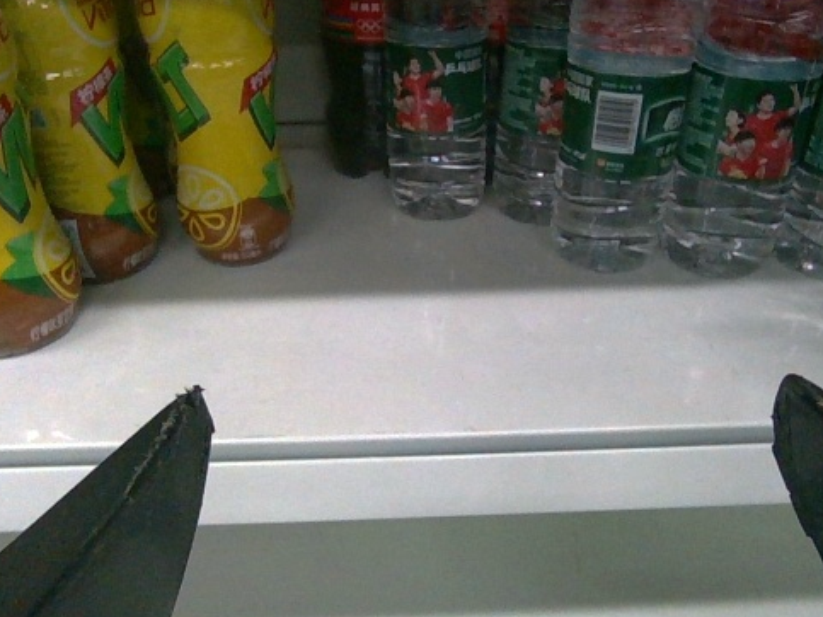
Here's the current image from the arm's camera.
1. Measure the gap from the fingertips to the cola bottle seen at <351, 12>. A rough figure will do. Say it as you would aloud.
Fifteen inches.
